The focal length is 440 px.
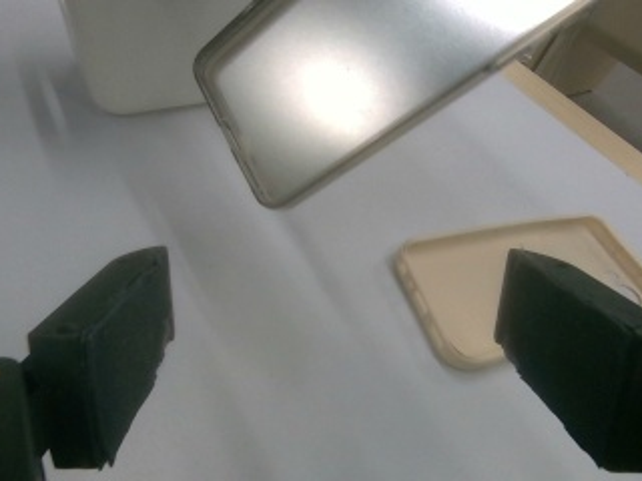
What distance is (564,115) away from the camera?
0.473 meters

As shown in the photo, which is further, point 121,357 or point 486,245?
point 486,245

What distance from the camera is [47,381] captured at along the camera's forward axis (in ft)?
0.203

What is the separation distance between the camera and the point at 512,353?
96mm

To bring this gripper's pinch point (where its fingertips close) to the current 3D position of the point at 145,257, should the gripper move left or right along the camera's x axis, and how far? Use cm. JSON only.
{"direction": "left", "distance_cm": 3.8}

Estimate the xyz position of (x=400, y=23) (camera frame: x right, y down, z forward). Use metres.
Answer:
(0.028, -0.079, 0.159)

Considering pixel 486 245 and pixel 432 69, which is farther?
pixel 486 245

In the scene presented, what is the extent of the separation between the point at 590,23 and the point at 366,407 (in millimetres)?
1808

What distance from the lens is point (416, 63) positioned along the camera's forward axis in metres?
0.156

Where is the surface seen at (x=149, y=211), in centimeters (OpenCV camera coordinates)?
(-9.9, -1.7, 24.6)

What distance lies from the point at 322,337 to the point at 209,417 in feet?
0.218

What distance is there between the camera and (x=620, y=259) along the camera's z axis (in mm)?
305

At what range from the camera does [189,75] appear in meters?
0.285

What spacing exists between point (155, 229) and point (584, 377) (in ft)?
0.708

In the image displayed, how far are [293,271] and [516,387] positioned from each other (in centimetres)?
13.1

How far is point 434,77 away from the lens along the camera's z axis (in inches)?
6.03

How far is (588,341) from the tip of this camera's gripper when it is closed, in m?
0.058

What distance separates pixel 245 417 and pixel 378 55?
15.9cm

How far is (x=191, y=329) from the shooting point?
0.209 metres

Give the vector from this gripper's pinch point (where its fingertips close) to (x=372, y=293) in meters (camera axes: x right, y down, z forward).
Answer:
(0.026, 0.023, 0.133)

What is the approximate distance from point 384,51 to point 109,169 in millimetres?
183

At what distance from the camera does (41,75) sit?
0.297m

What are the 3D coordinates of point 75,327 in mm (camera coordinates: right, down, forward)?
(-37, 13, 63)

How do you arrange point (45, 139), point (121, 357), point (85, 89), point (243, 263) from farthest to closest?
point (85, 89) > point (45, 139) > point (243, 263) > point (121, 357)

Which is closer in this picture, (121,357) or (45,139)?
(121,357)

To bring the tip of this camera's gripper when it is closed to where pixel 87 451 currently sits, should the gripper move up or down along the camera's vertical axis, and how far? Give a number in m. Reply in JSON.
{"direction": "down", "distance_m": 0.026}

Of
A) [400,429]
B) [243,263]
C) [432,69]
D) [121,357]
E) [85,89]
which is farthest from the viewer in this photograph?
[85,89]
